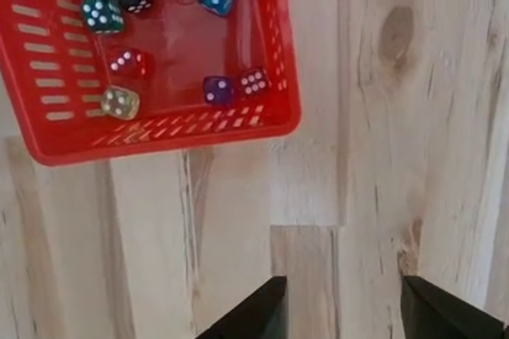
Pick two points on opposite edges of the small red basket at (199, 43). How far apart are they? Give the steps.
Real span ≈ 11.5 cm
Opposite edges: (5, 82), (297, 82)
Span in the image = 297 - 5 = 292 px
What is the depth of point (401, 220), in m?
0.233
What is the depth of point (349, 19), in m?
0.203
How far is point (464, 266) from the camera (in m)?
0.242
